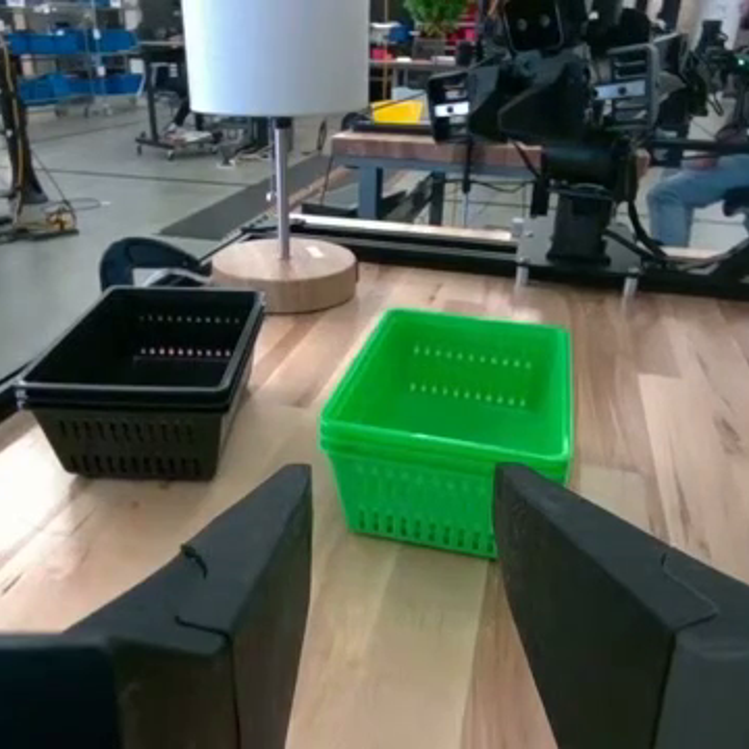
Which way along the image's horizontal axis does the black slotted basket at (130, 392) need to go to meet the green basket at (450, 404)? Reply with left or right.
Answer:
Right.
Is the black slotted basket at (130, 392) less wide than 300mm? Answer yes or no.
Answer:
Yes.
